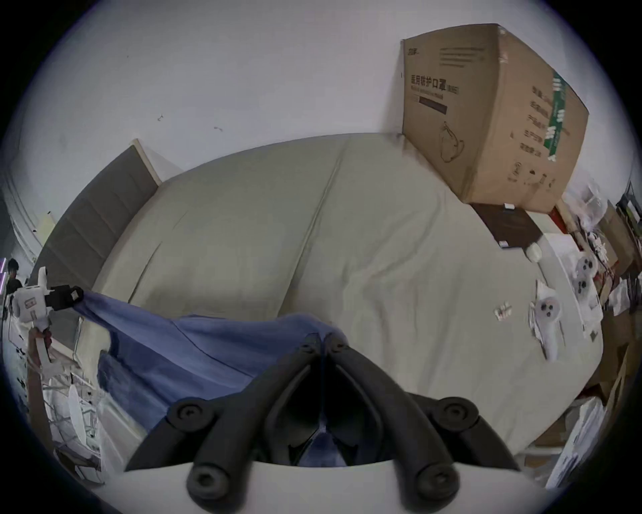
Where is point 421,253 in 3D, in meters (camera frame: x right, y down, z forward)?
(0.192, -0.008, 0.332)

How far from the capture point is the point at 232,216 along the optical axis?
48.1 centimetres

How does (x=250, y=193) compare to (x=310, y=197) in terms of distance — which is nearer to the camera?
(x=310, y=197)

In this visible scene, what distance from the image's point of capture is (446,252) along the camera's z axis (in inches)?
12.80

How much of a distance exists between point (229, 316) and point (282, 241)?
18.5cm

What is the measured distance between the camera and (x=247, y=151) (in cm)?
81.8

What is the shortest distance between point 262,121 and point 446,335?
105.0 centimetres

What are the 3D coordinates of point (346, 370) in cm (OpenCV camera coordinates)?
(1.1, 4.8, 7.1)

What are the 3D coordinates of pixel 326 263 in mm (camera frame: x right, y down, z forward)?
(11, 11, 346)

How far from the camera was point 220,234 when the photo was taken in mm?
442

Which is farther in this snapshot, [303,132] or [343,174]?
[303,132]

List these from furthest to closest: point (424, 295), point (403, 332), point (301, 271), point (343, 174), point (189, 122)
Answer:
point (189, 122)
point (343, 174)
point (301, 271)
point (424, 295)
point (403, 332)

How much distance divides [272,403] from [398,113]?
1062mm

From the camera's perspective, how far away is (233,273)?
360 millimetres

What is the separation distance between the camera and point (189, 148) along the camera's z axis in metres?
0.799

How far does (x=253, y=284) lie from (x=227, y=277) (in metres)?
0.068

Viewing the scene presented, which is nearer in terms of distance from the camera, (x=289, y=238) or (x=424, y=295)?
(x=424, y=295)

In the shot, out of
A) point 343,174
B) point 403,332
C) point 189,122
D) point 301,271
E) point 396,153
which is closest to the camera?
point 403,332

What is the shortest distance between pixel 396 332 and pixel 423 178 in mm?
463

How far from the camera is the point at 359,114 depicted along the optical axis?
2.378ft

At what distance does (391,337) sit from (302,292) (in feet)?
0.525

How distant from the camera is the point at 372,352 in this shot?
243 mm

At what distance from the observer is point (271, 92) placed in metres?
0.632
